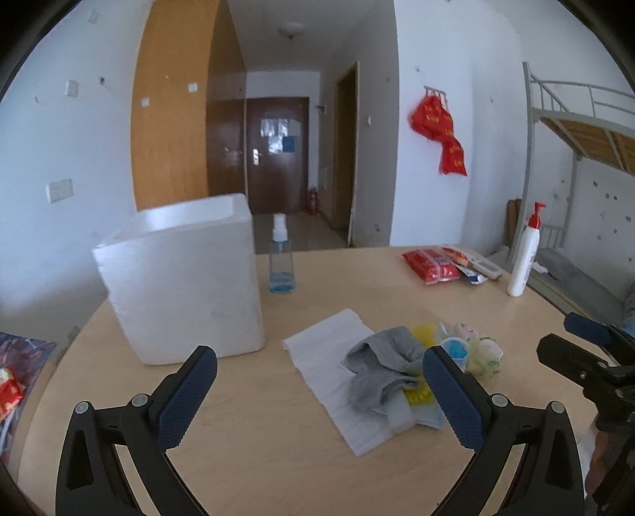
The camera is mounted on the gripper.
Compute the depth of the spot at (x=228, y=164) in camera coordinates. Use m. 2.06
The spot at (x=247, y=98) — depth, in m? 3.01
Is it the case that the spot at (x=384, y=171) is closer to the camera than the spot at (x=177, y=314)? Nope
